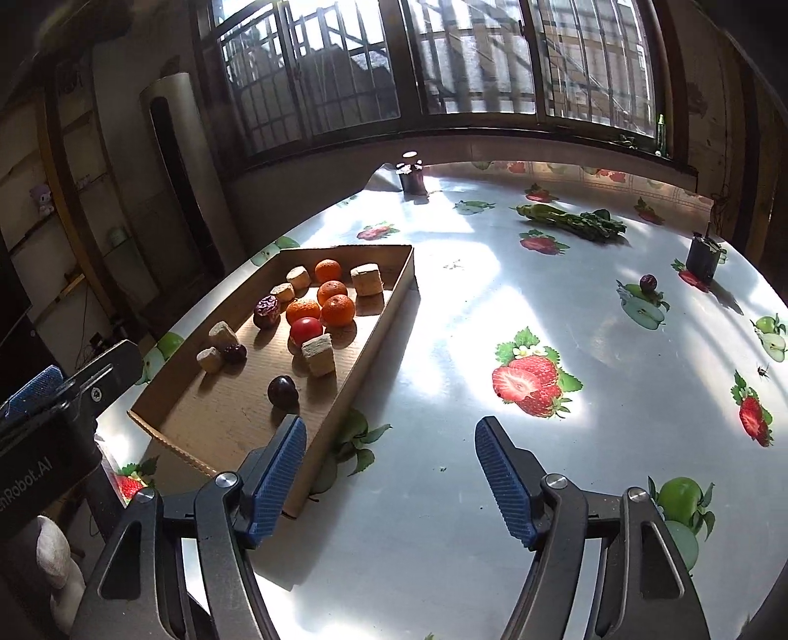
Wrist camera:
[request] Find the distance between the orange near (338, 312) and the camera.
[reply] About 28.6 cm.
[request] How wide is the orange near (338, 312) from the gripper's point of view?
[reply] Around 3.2 cm across.
[request] How far off is the red tomato near (305, 330) from whoever took this picture?
[reply] It's 26.7 cm away.
